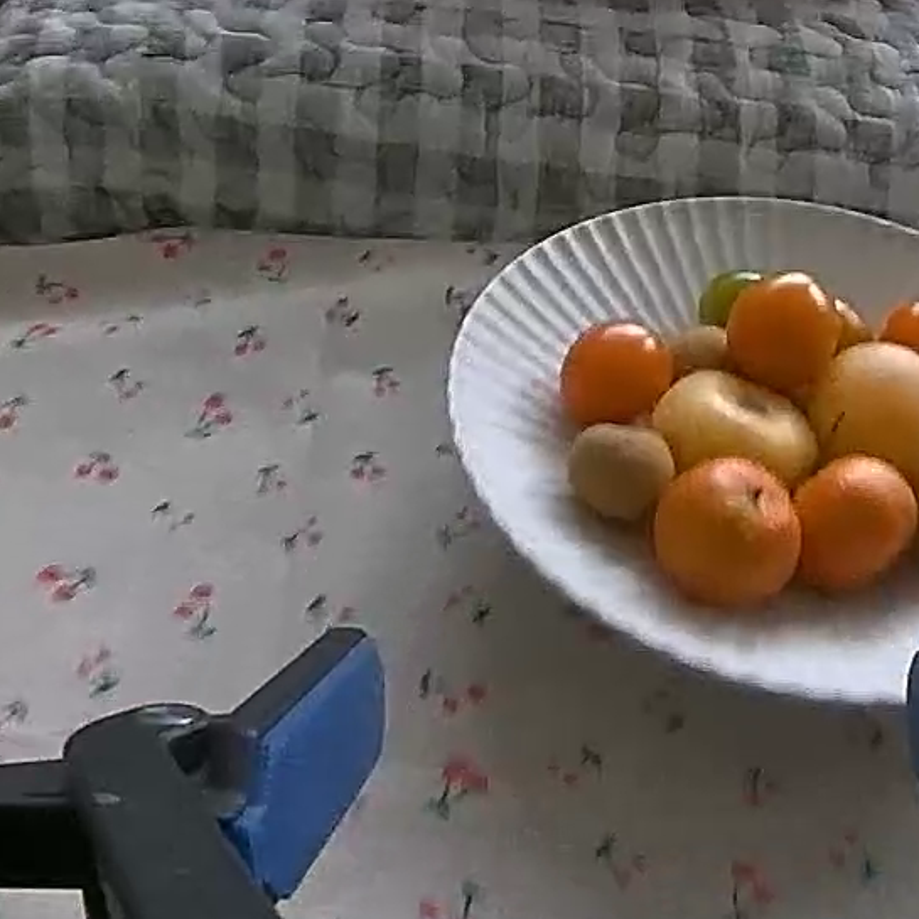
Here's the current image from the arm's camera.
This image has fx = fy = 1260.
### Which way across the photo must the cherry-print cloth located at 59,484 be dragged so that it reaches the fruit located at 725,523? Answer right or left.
Right.

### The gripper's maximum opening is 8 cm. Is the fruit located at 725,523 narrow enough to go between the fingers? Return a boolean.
True

